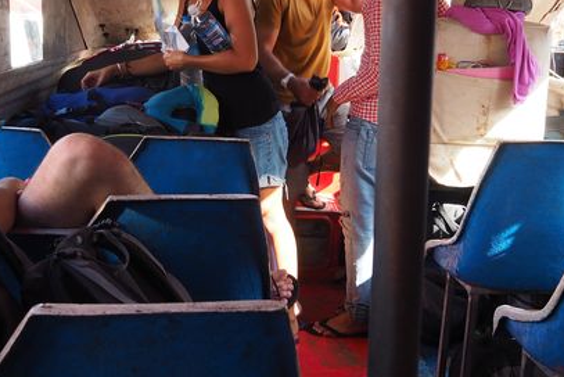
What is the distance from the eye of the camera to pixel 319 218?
4.04 metres

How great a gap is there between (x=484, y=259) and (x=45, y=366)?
69.7 inches

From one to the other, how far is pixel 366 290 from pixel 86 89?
64.1 inches

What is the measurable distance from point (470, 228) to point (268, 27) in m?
1.43

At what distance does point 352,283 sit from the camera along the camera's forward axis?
3.21 meters

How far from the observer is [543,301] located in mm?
3077

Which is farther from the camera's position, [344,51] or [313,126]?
[344,51]

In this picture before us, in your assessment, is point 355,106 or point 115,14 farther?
point 115,14

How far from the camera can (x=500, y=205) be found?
2353 millimetres

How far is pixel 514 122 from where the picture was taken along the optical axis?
3.12 m

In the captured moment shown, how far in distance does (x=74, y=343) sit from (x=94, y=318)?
0.15ft

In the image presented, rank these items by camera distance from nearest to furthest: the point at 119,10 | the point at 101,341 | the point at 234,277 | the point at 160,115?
1. the point at 101,341
2. the point at 234,277
3. the point at 160,115
4. the point at 119,10

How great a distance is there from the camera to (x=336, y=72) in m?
5.25

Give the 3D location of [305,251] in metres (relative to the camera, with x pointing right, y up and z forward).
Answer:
(0.13, -0.35, 4.06)

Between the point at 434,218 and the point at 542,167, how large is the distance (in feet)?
4.26

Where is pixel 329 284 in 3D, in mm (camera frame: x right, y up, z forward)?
(254, -523, 3952)

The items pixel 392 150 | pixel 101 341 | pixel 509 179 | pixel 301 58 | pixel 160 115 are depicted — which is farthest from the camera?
pixel 301 58

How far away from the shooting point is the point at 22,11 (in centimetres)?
377

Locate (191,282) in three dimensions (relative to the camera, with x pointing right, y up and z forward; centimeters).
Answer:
(-21, -21, 165)

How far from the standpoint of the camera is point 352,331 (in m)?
3.20

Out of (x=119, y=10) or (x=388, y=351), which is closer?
(x=388, y=351)

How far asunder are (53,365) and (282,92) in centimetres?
255

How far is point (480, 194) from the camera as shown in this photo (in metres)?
2.39
